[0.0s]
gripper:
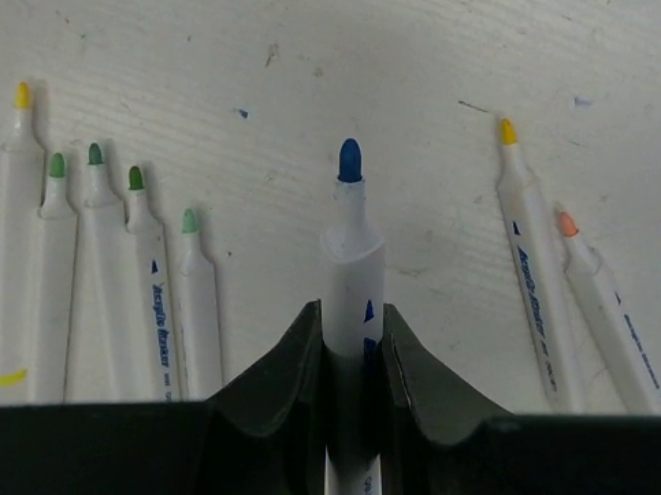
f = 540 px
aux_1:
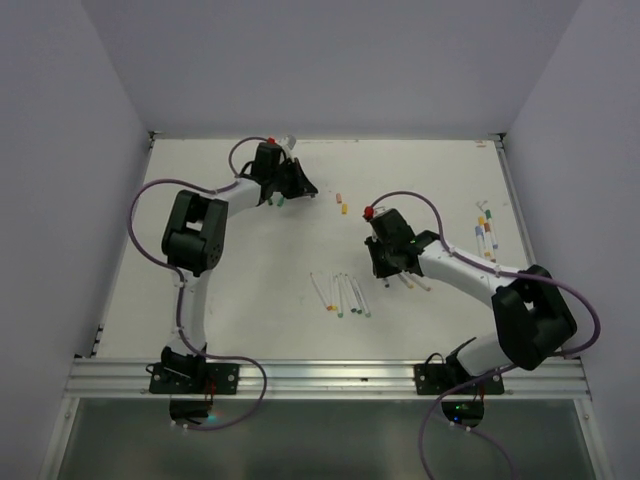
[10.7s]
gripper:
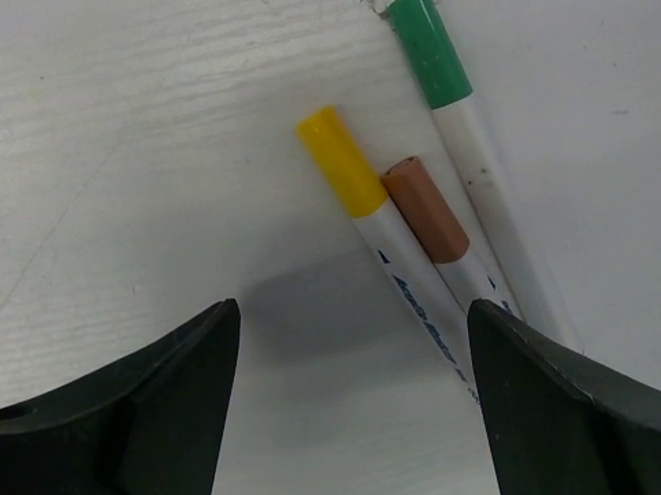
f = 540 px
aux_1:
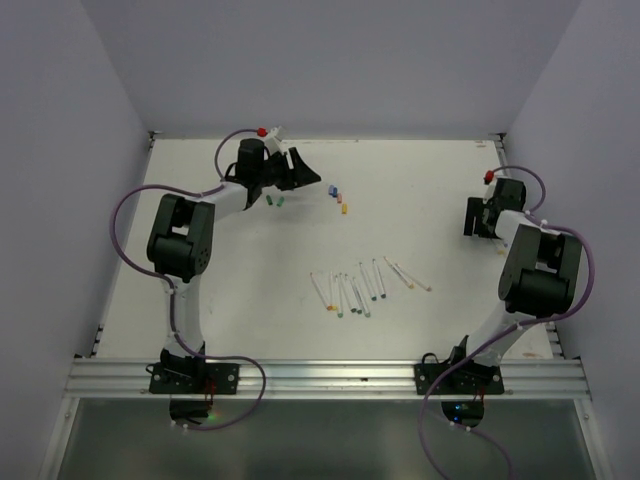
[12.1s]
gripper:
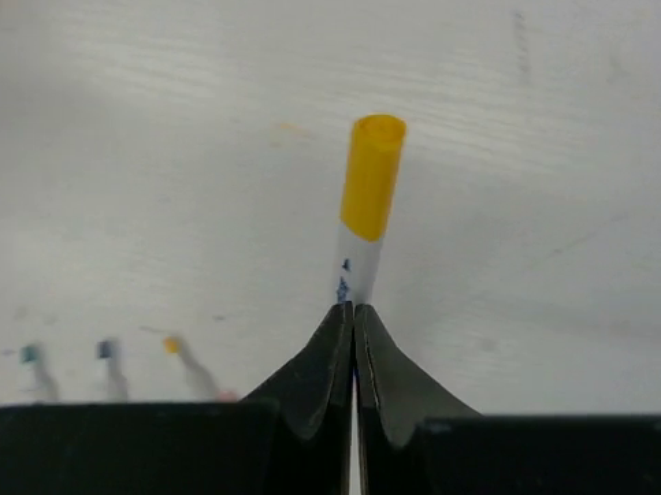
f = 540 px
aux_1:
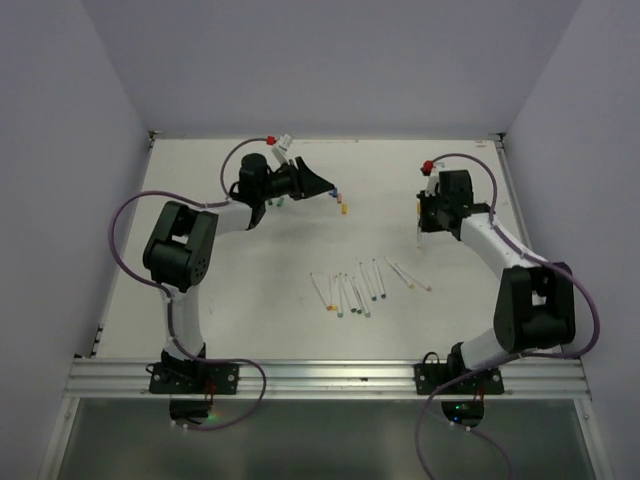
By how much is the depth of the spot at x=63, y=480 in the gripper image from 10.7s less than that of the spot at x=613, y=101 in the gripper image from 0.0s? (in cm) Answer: 9.2
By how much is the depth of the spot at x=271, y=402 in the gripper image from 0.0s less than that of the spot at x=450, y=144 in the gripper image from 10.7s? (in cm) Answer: 6.7
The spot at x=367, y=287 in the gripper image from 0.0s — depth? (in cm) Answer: 11.2
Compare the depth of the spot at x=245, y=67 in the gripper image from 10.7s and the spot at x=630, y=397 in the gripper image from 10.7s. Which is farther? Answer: spot at x=245, y=67 in the gripper image from 10.7s
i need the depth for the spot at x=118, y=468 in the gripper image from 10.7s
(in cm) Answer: 7.8
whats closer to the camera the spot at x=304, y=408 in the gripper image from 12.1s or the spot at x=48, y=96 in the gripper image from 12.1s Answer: spot at x=304, y=408 in the gripper image from 12.1s
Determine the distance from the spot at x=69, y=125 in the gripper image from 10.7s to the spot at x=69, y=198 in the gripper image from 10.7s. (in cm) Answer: 2.0
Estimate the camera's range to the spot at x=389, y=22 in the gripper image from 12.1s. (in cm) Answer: 21.1
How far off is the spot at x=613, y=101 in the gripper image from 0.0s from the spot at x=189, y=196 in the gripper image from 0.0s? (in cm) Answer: 13.8
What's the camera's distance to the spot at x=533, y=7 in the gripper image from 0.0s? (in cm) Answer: 14.9
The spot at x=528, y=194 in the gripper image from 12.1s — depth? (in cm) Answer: 21.6
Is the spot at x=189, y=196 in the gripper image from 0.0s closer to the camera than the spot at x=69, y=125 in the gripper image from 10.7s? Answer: No.
